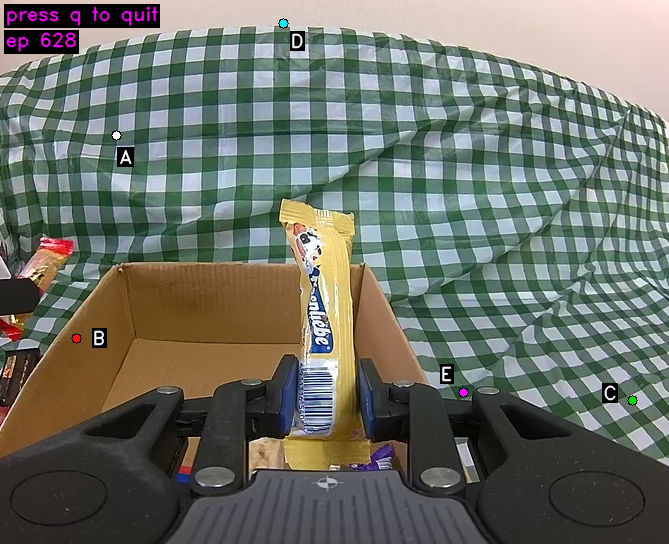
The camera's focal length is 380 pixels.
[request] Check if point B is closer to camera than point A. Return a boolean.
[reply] True
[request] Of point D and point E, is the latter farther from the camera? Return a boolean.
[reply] False
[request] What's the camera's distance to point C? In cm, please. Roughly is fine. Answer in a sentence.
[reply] The distance from the camera to point C is 39cm.
